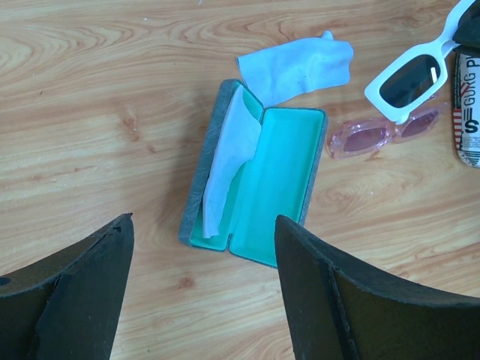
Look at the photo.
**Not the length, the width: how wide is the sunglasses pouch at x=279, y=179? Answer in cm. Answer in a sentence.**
That'd be about 11.0 centimeters.

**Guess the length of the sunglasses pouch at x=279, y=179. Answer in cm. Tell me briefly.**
Roughly 15.8 centimeters.

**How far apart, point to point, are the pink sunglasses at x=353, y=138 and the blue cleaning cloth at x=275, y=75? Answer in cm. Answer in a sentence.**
The distance is about 11.0 centimeters.

